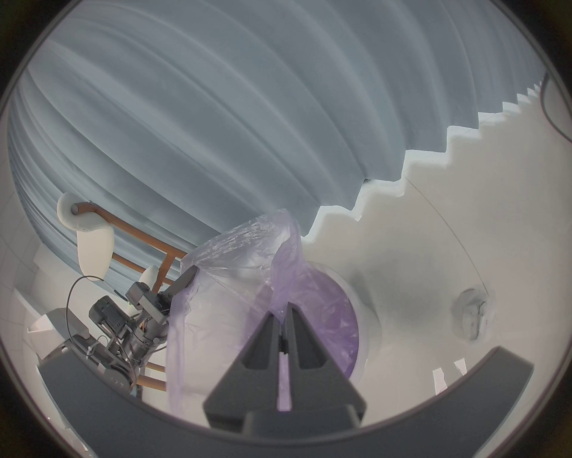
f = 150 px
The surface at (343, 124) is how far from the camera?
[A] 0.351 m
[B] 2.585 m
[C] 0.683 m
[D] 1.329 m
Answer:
[A]
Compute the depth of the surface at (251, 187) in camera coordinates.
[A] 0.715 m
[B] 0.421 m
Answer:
[B]
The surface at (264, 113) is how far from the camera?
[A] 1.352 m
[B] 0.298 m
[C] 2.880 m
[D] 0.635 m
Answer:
[B]
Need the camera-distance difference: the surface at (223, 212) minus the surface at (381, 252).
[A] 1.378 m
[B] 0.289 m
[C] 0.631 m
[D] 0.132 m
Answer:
[D]
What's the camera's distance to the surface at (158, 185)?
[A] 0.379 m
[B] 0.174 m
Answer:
[A]
